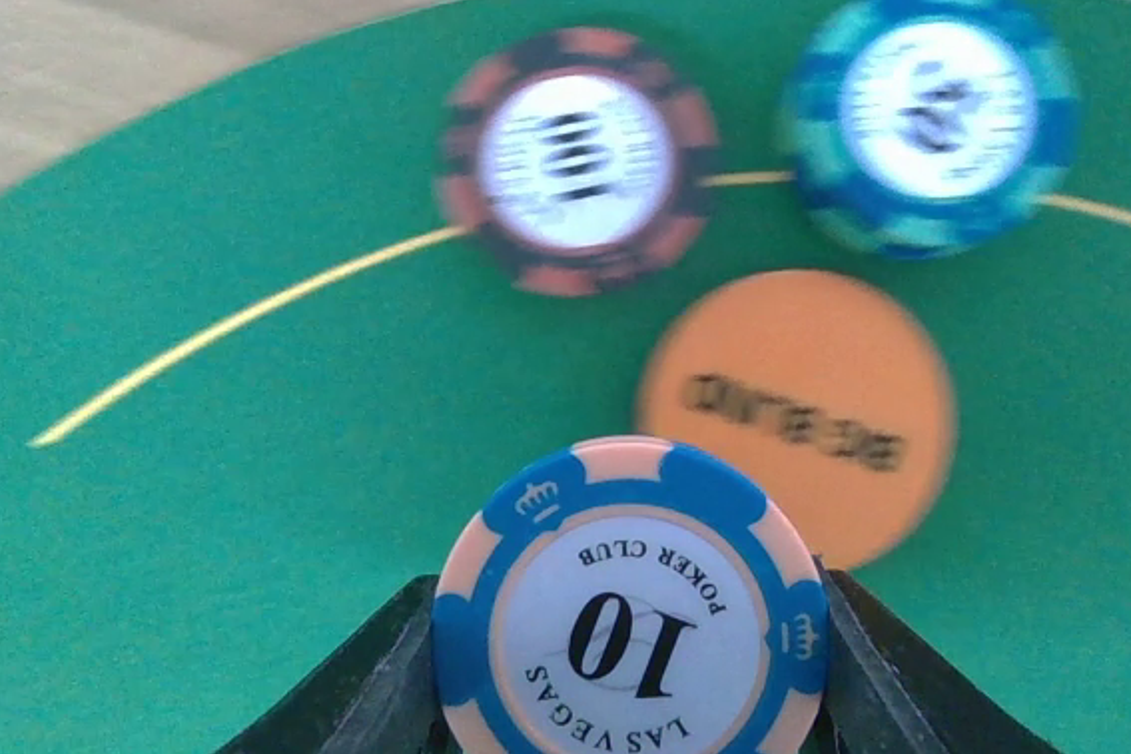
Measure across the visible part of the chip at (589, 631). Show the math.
Real size ≈ 3.8 cm
Opposite edges: (433, 631), (826, 631)
Size in the image = 826 - 433 = 393 px
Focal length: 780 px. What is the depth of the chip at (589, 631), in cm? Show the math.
Distance from the camera = focal length * real size / size in the image = 780 * 3.8 / 393 = 7.5 cm
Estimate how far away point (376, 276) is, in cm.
12.4
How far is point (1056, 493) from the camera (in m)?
0.129
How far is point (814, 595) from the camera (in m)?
0.077
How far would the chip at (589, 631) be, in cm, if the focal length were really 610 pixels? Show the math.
Distance from the camera = focal length * real size / size in the image = 610 * 3.8 / 393 = 5.9 cm
